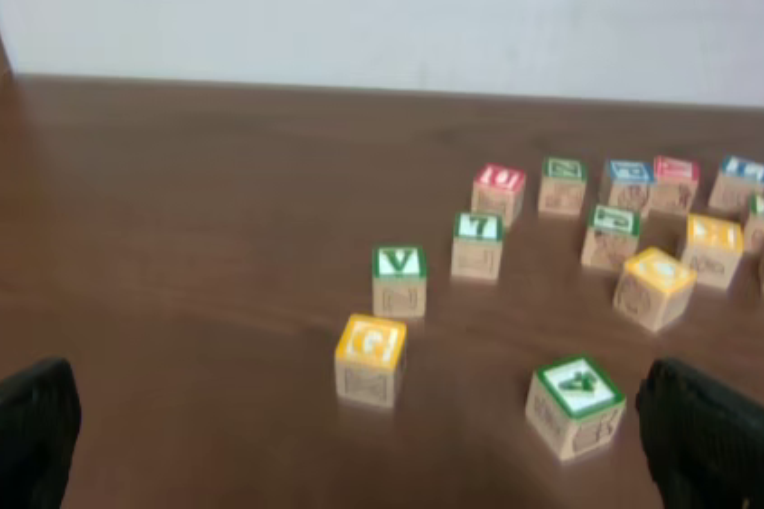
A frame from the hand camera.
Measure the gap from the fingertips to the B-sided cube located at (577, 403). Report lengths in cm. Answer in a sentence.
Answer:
The Euclidean distance from the gripper fingertips to the B-sided cube located at (577, 403) is 20.1 centimetres.
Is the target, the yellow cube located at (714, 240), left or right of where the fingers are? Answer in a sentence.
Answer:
The yellow cube located at (714, 240) is positioned to the gripper's right.
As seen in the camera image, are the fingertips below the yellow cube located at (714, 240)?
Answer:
Yes.
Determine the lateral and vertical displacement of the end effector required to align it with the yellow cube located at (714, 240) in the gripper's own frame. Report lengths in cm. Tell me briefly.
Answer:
You'd move 21.7 centimetres right and 11.2 centimetres down.
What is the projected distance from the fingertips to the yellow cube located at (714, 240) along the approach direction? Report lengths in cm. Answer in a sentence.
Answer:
The axial distance from the jaws to the yellow cube located at (714, 240) is 23.0 centimetres.
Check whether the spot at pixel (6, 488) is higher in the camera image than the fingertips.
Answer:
No.
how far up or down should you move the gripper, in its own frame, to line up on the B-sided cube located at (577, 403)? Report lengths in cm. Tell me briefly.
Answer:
The gripper should go 12.8 centimetres down.
